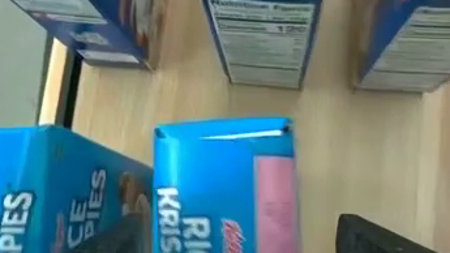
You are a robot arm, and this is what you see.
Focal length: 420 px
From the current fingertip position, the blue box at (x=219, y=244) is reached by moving 0.6 centimetres to the left, 0.2 centimetres down and 0.3 centimetres back.
